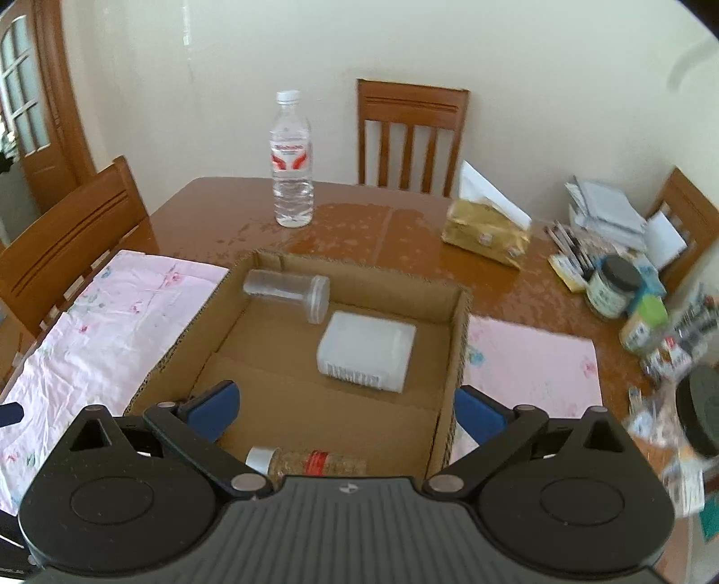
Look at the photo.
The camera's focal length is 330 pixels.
Which is nearest the camera out of pixel (155, 125) and pixel (557, 162)?
Pixel (557, 162).
Quick one: depth of pixel (510, 126)?
97.7 centimeters.
How far into the scene is pixel (397, 401), counting from the camera?
30.9 centimeters.
Measured from the camera, is pixel (130, 379) farther than pixel (76, 168)? Reply YES or NO.
NO.
From the viewpoint of this shot, is pixel (383, 249) under 20 centimeters away? Reply YES or NO.
NO.
So how far is pixel (155, 125) from pixel (383, 249)?
150.7 centimeters.
